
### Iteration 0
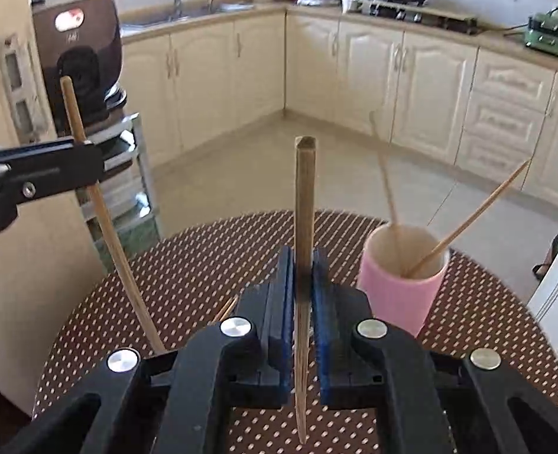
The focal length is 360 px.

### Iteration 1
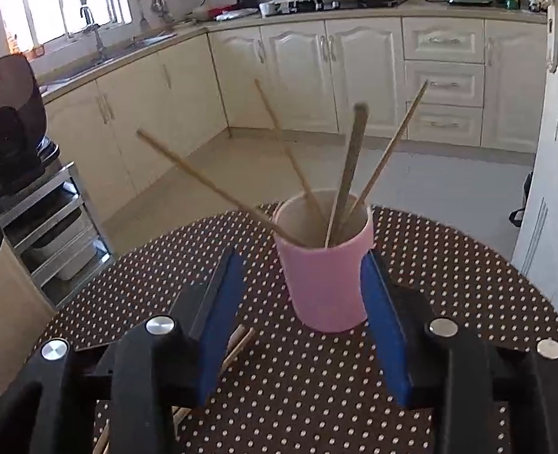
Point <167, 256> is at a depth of 17.7 in.

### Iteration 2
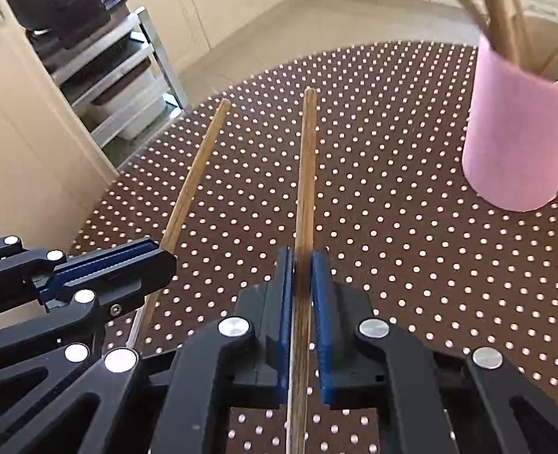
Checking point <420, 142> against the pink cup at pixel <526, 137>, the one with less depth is the pink cup at pixel <526, 137>.
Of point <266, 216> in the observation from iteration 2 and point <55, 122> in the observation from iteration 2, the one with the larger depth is point <55, 122> in the observation from iteration 2.
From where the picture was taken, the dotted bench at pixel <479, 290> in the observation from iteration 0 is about 15.3 in away.
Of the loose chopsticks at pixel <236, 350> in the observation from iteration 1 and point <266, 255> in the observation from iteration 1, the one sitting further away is point <266, 255> in the observation from iteration 1.
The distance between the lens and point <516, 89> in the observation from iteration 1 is 51.8 in.
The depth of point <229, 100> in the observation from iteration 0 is 76.5 in.
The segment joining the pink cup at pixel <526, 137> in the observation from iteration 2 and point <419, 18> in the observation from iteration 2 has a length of 68.5 in.
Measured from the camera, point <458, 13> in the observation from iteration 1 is 49.1 in away.
